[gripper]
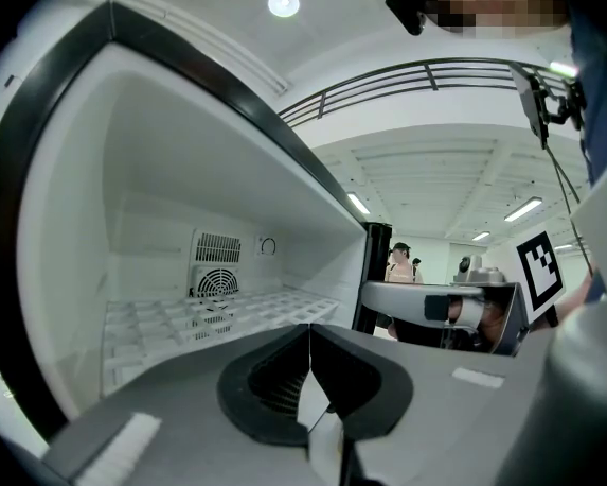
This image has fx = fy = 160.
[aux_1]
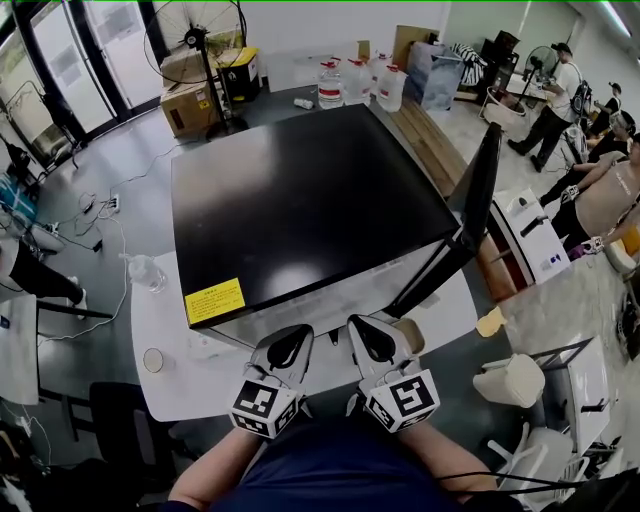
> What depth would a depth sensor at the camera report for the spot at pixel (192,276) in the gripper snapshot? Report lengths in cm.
23.2 cm
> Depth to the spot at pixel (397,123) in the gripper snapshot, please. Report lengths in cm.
117.8 cm
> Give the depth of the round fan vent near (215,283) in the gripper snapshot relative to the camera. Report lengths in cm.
25.8 cm
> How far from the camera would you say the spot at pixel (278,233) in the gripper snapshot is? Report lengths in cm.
38.9 cm
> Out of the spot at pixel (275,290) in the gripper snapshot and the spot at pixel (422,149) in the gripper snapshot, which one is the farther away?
the spot at pixel (422,149) in the gripper snapshot
